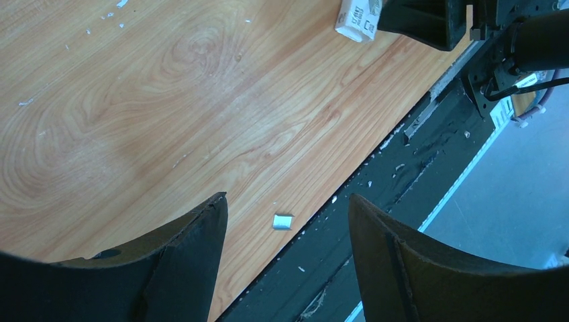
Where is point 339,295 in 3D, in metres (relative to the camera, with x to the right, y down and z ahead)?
(0.051, 0.133, 0.291)

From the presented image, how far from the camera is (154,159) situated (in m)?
0.196

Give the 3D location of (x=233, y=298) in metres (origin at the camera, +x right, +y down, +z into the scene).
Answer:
(-0.048, 0.113, 0.243)

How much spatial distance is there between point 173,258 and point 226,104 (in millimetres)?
151

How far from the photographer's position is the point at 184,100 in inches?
7.78

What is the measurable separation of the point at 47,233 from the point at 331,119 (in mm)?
217

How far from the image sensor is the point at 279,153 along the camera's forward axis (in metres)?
0.239

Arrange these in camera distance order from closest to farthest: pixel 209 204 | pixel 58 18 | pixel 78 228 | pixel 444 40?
1. pixel 209 204
2. pixel 58 18
3. pixel 78 228
4. pixel 444 40

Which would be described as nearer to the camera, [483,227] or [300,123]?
[300,123]

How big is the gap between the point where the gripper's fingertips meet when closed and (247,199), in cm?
9.1

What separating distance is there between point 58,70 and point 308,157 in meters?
0.179

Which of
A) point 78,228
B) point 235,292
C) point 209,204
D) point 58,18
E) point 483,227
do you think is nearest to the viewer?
point 209,204

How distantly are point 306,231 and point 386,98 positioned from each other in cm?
14.9

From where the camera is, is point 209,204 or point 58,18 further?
point 58,18

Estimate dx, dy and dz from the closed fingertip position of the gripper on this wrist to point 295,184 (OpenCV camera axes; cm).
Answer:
(0.6, 0.0, 10.2)

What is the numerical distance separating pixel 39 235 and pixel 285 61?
20.0 centimetres

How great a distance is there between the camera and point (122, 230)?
0.194 meters

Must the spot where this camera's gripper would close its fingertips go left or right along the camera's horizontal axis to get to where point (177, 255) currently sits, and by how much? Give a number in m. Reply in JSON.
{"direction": "left", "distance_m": 0.030}

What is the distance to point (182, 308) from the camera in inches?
3.36

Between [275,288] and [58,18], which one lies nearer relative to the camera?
[58,18]

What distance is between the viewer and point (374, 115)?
27.9 cm

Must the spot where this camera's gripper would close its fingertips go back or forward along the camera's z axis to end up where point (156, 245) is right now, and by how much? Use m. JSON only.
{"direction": "back", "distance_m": 0.069}

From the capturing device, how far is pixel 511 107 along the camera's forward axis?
15.26 inches

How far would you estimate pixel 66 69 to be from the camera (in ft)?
0.541

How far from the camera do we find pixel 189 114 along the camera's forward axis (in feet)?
0.660

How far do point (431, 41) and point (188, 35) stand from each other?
178mm

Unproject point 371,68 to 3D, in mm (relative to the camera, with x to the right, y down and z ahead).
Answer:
(76, -89, 268)
